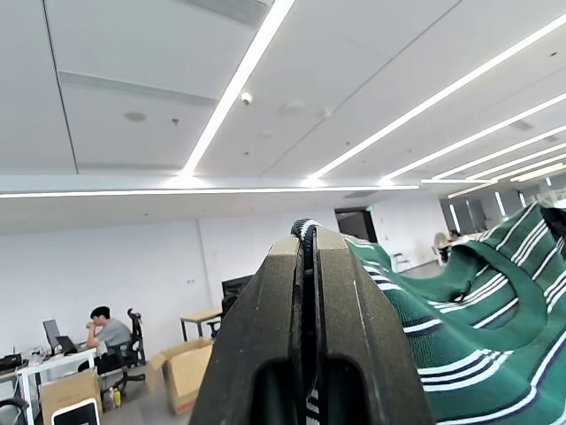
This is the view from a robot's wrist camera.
Say how far the striped fabric at 460,292 is from the point at 295,289. I need it in millimeters.

148 millimeters.

Which is nearer to the camera, would you say: the striped fabric at 460,292 or the point at 19,32?

The striped fabric at 460,292.

Is the point at 328,271 farther from the camera than the point at 531,349?

No.

Find the depth of the point at 295,289. I need it in millimeters.

66 millimeters.

Report the depth value at the point at 286,273. I need it in millimeters.

71 millimeters.

How far into the scene is the point at 374,313, counting from the camera, in millimeters?

61 millimeters.

